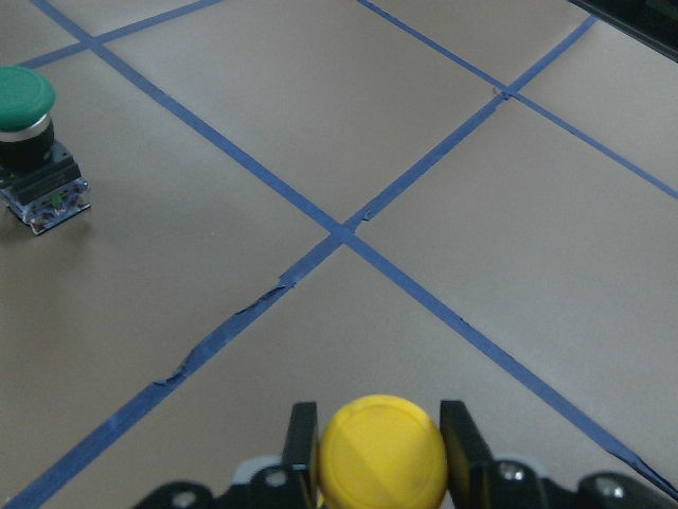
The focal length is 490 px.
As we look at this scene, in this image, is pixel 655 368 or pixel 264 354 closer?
pixel 264 354

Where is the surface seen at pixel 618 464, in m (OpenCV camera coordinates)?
(0.142, 0.108, 0.251)

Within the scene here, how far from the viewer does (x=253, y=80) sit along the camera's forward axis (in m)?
0.371

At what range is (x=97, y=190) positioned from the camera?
0.934ft

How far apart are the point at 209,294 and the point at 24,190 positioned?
0.100m

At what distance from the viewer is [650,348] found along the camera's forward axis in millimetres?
300

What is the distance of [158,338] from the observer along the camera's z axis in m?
0.242

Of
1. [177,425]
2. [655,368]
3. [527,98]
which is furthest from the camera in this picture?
[527,98]

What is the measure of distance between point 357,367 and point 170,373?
0.092 metres

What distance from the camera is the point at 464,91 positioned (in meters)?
0.419

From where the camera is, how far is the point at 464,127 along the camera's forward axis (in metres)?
0.389

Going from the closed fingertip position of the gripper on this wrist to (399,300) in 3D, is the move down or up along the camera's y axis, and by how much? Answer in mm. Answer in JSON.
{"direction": "up", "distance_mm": 31}

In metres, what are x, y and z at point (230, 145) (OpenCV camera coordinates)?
(-0.073, -0.072, 0.326)

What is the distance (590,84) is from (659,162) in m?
0.104

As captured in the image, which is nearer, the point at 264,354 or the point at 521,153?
the point at 264,354

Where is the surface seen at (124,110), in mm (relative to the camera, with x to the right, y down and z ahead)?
(-143, -95, 326)

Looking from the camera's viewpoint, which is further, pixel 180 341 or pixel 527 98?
pixel 527 98

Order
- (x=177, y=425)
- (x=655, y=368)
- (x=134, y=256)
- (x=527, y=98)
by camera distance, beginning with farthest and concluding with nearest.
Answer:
1. (x=527, y=98)
2. (x=655, y=368)
3. (x=134, y=256)
4. (x=177, y=425)

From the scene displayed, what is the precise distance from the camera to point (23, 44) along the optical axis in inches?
13.55

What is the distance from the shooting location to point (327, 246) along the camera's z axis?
0.968 ft

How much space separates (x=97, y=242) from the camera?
266 millimetres

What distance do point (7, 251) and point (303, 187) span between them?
0.547 feet

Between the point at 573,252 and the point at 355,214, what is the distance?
15.1cm

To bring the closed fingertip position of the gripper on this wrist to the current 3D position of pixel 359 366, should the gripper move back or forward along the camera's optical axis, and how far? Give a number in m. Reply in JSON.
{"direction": "forward", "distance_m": 0.094}

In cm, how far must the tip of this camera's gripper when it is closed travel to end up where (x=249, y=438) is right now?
8.7

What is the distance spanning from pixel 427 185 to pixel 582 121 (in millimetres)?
186

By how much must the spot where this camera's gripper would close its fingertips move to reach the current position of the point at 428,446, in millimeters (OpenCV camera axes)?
(11, -7, -30)
